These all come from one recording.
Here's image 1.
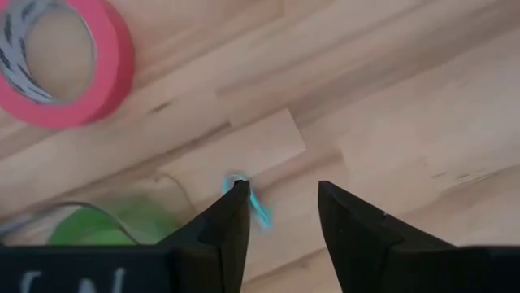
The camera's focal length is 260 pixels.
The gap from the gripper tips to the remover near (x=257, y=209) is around 5.4 inches.
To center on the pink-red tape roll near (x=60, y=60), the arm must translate left.
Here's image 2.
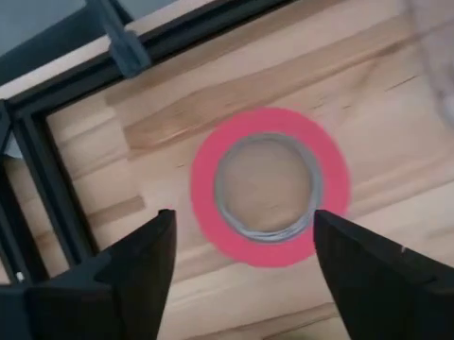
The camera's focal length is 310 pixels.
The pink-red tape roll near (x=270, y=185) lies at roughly 9.9 inches from the camera.
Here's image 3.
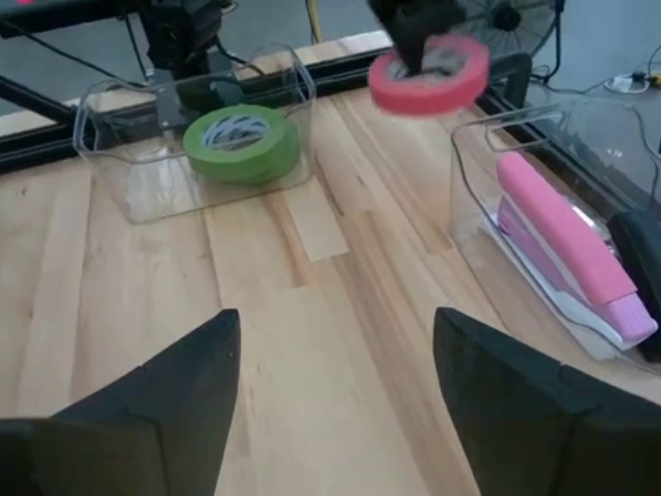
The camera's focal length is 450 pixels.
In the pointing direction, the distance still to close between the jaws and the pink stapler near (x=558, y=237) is 9.2 inches.
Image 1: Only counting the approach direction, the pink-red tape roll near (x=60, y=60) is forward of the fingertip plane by 5.6 inches.
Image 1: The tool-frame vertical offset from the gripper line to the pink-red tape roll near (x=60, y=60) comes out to 2.0 inches up.
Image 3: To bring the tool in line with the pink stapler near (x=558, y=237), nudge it right.
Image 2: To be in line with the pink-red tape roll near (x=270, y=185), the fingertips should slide 1.2 inches to the right.
